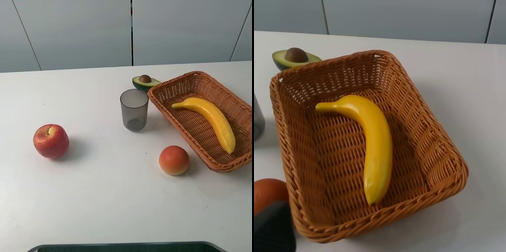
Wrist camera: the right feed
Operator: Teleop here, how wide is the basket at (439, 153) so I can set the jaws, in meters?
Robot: 0.205
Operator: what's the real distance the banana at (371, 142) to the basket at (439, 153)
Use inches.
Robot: 3.6
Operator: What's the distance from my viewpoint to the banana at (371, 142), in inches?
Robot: 16.6
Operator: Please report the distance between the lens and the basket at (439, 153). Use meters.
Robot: 0.410
